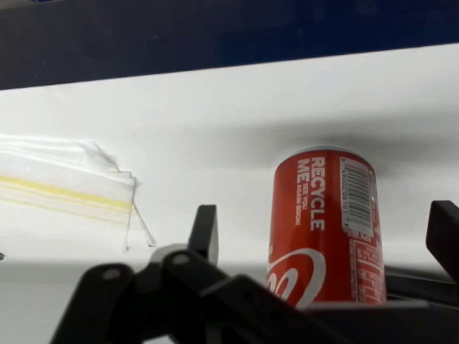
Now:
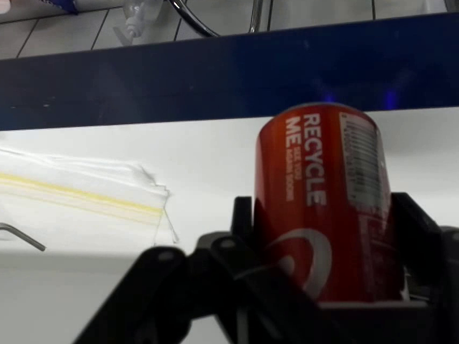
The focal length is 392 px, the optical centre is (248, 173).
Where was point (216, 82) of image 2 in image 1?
[186, 29]
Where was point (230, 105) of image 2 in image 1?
[204, 54]
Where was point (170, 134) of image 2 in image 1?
[127, 96]
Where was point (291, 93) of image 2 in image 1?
[283, 36]
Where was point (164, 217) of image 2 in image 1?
[134, 214]
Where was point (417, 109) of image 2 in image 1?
[457, 46]
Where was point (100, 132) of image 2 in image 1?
[36, 96]
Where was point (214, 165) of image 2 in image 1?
[188, 141]
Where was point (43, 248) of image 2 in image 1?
[1, 256]
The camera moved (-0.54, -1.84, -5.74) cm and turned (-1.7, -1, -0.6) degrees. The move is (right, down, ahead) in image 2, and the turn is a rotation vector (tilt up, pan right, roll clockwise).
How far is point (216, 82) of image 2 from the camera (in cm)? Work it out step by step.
In image 1: (186, 29)
Lens distortion: small
Without the rotation = (186, 29) rotated by (1.7, 1, 0.6) degrees = (194, 15)
Shift in y = 15 - 82 = -67 px
Pixels from centre = 15 - 173 = -158 px
Depth = (focal length · move down - pixels from centre · move ahead) / shift = (392 · (-1.84) - (-158) · (-5.74)) / (-67) = (-721.28 - 906.92) / (-67) = -1628.2 / (-67) = 24.3 cm
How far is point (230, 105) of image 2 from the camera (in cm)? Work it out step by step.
In image 1: (204, 54)
Lens distortion: small
Without the rotation = (204, 54) rotated by (1.7, 1, 0.6) degrees = (212, 41)
Shift in y = 41 - 105 = -64 px
Pixels from centre = 41 - 173 = -132 px
Depth = (focal length · move down - pixels from centre · move ahead) / shift = (392 · (-1.84) - (-132) · (-5.74)) / (-64) = (-721.28 - 757.68) / (-64) = -1478.96 / (-64) = 23.1 cm
